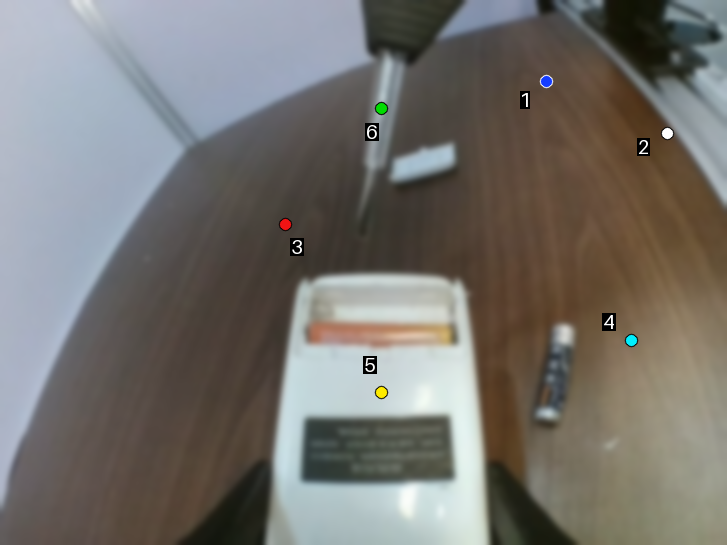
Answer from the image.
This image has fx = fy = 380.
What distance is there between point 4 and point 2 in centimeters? 16.0 centimetres.
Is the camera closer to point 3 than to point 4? No.
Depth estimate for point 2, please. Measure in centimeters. 19.0 centimetres.
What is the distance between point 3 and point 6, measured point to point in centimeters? 22.2 centimetres.
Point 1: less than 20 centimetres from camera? No.
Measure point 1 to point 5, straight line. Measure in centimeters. 31.6 centimetres.
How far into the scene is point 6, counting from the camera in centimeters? 10.0 centimetres.
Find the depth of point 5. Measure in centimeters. 9.6 centimetres.
